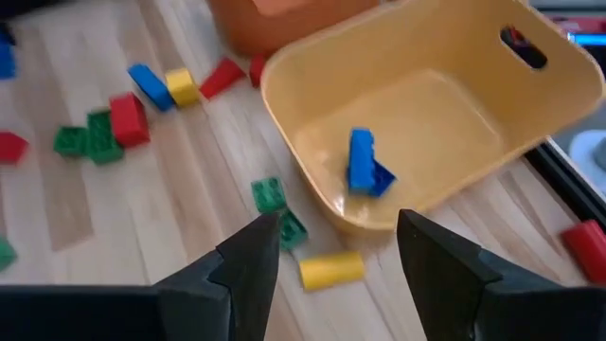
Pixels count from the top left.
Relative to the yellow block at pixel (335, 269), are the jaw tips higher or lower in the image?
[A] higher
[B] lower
[A]
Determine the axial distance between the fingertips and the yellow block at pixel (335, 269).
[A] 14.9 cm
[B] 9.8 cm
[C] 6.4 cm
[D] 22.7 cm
[A]
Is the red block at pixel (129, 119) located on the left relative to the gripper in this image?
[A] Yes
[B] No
[A]
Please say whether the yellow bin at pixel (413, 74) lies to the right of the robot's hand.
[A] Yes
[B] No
[A]
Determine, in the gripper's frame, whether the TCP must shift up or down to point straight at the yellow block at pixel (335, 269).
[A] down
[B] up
[A]
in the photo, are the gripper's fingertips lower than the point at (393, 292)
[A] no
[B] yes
[A]
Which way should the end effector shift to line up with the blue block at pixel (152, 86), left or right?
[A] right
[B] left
[B]
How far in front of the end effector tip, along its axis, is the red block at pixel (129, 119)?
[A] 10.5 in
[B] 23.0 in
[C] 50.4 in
[A]
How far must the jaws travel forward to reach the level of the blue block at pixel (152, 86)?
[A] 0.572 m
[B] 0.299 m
[B]
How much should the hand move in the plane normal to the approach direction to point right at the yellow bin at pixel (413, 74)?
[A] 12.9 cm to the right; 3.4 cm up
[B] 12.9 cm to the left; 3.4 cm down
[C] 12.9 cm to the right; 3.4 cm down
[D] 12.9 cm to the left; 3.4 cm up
[A]
